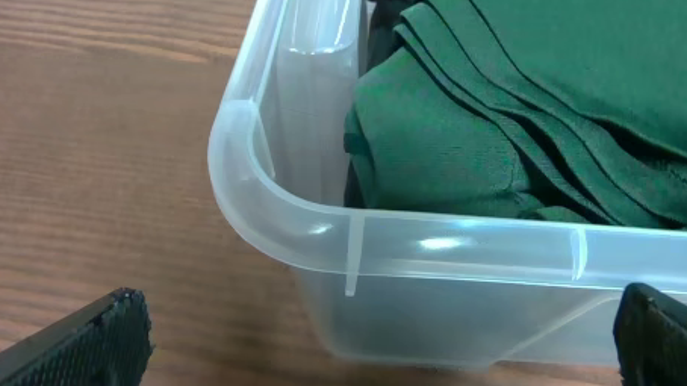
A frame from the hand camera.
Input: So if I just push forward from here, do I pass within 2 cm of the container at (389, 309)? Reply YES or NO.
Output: NO
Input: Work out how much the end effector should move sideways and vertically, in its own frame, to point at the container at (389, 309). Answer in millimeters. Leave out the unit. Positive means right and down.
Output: 7, 43
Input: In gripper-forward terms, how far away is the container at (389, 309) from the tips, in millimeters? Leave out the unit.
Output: 44
